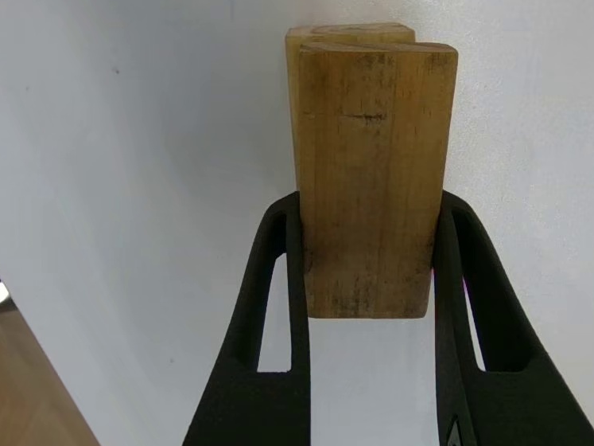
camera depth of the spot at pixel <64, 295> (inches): 8.5
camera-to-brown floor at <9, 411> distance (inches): 46.5
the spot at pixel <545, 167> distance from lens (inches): 8.1
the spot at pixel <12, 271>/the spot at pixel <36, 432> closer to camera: spot at pixel <12, 271>
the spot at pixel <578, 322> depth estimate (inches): 9.2
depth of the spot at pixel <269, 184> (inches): 7.9
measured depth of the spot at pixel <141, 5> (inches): 6.9
